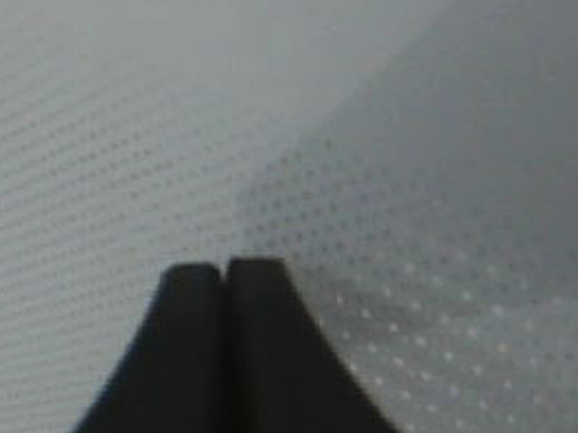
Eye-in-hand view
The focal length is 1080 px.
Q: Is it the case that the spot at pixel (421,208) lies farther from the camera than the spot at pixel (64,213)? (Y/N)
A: N
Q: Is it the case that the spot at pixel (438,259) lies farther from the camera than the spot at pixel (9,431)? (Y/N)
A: N
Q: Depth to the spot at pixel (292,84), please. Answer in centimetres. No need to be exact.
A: 11 cm
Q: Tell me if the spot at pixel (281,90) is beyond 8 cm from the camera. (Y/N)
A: Y
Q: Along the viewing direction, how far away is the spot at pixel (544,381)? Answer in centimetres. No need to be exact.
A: 12 cm
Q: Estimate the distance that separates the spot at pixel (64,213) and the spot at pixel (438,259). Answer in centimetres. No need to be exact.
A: 5 cm
